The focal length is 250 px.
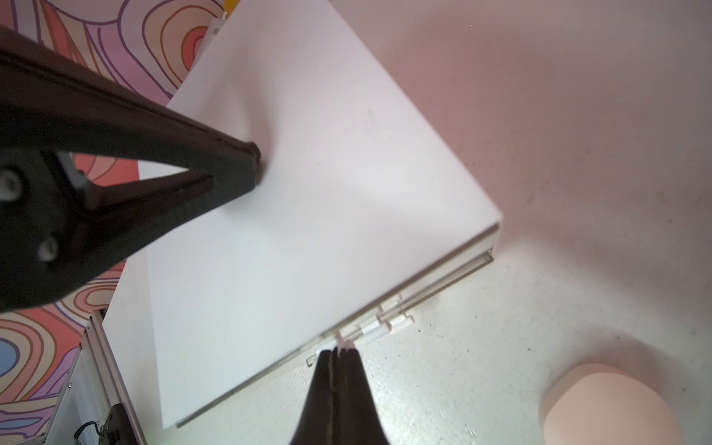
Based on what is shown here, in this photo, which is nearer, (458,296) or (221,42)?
(221,42)

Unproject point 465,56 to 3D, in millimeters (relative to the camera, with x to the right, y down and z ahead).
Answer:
(106, -136, 218)

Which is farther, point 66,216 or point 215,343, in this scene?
point 215,343

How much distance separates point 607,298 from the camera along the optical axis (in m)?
0.15

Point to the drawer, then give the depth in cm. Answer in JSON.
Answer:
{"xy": [328, 193], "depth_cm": 8.3}

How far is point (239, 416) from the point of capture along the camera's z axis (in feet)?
0.89

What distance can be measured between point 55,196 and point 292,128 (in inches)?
3.13

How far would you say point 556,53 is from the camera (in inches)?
7.30

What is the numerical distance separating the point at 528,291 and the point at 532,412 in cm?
7.0

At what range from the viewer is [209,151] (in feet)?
0.28

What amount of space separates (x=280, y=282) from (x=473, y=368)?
6.41 inches

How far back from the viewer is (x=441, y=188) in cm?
6.3

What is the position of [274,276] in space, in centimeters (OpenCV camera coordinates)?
(-2.6, 1.9, 9.2)

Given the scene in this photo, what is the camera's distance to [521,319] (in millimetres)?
168

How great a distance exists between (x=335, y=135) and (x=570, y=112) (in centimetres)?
19.0

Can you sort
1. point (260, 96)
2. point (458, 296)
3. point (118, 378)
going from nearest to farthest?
point (260, 96), point (458, 296), point (118, 378)

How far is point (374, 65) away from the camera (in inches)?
3.22

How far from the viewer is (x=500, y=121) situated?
196 millimetres
